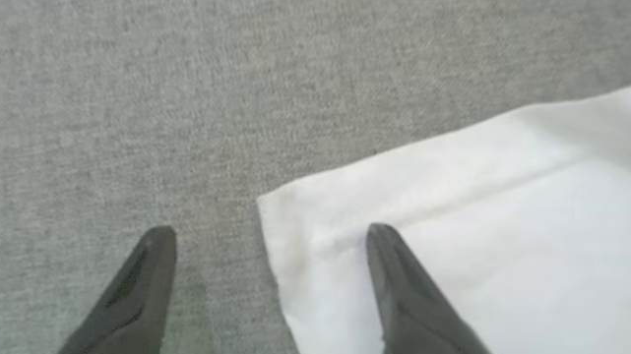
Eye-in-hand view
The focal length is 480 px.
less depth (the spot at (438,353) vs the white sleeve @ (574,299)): spot at (438,353)
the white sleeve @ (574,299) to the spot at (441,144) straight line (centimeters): 4
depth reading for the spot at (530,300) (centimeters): 10
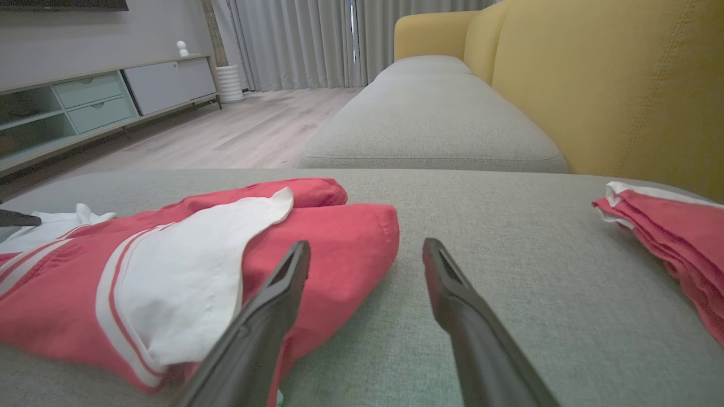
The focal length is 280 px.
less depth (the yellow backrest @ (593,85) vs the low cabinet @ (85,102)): yellow backrest
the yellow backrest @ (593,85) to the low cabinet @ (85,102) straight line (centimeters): 246
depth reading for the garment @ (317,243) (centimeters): 17
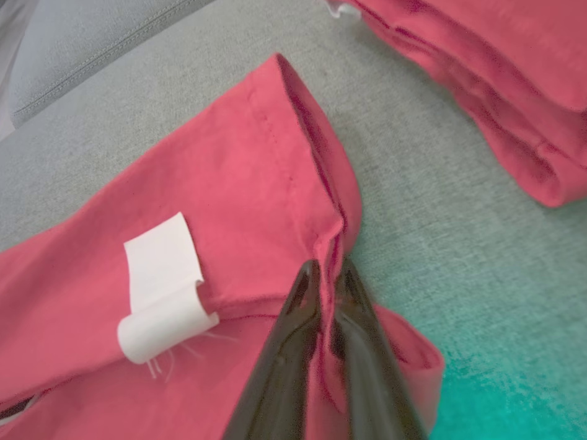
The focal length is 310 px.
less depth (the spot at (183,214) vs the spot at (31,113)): spot at (183,214)
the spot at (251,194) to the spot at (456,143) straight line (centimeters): 8
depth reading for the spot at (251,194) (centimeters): 12
